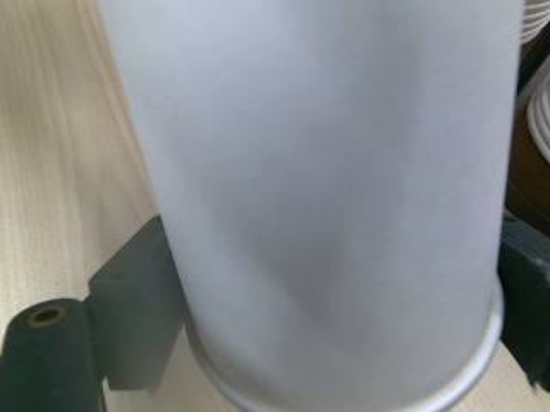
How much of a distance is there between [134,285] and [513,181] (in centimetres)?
14.3

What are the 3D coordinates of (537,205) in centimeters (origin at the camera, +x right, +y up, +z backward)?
(10.1, 0.0, -13.8)

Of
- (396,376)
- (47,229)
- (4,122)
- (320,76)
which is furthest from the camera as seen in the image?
(4,122)

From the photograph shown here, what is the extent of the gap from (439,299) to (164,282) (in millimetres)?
51

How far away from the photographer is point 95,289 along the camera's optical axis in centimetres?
6.8

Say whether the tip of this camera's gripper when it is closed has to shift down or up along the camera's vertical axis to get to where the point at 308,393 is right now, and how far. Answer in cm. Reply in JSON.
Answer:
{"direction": "down", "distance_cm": 2.7}

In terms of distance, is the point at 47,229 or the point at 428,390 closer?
the point at 428,390

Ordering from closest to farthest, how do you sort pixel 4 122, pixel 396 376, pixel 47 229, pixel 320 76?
pixel 320 76, pixel 396 376, pixel 47 229, pixel 4 122

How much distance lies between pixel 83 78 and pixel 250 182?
0.170 metres

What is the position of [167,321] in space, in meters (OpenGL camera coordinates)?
(-0.022, -0.024, -0.078)

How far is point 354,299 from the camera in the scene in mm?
56

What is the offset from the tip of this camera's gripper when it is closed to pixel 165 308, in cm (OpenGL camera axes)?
(-3.7, -1.4, 3.4)

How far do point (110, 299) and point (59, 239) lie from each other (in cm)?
9.5

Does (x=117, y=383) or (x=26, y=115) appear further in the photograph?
(x=26, y=115)

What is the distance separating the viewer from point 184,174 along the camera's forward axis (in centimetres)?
5.5

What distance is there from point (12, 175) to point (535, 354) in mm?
186

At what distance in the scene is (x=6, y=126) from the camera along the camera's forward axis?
17.1 centimetres

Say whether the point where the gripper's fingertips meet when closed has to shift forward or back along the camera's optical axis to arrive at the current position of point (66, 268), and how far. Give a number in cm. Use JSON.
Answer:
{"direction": "forward", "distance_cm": 2.9}

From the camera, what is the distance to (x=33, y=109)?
6.89 inches

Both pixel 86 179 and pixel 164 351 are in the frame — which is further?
pixel 86 179

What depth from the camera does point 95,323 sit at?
0.068 m

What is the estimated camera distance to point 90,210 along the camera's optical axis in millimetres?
151

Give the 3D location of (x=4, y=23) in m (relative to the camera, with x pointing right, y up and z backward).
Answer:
(-0.141, 0.096, -0.202)

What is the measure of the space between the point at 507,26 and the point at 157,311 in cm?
7.4

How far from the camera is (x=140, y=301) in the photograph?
0.223 ft

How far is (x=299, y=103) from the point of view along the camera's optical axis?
1.75 inches

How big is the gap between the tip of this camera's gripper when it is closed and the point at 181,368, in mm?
65
